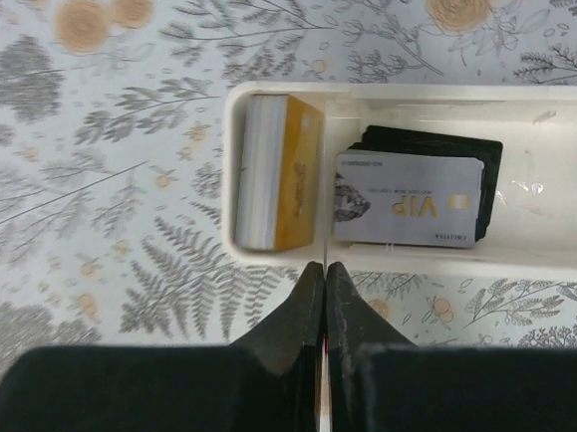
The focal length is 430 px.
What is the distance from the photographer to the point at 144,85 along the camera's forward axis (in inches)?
12.35

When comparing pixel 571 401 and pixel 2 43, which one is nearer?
pixel 571 401

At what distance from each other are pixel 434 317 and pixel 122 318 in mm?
223

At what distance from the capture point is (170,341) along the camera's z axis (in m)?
0.32

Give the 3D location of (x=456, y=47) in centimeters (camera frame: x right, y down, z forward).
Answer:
(10.7, -10.7, 26.4)

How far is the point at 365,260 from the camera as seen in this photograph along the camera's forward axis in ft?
0.84

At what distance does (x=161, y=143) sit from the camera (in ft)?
1.03

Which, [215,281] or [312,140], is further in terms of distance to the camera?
[215,281]

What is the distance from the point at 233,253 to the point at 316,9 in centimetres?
17.0

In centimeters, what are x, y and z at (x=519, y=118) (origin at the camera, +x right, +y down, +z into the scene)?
(14.0, -5.9, 24.8)

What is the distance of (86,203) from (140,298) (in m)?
0.08

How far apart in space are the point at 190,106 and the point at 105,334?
179mm

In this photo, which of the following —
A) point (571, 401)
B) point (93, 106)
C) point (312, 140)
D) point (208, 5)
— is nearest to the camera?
point (571, 401)

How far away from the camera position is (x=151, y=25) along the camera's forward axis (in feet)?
1.02

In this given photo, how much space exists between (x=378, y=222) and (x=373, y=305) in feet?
0.19

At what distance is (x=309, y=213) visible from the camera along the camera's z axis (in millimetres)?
274

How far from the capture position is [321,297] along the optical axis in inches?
4.24

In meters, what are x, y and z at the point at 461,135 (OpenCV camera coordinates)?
(0.110, -0.051, 0.263)

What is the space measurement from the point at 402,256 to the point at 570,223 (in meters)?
0.11

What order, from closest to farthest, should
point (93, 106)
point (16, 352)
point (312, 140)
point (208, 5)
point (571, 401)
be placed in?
point (571, 401) < point (312, 140) < point (208, 5) < point (93, 106) < point (16, 352)

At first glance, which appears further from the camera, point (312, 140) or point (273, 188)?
point (312, 140)

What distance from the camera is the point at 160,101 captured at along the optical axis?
31.1 centimetres

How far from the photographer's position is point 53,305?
0.34 metres
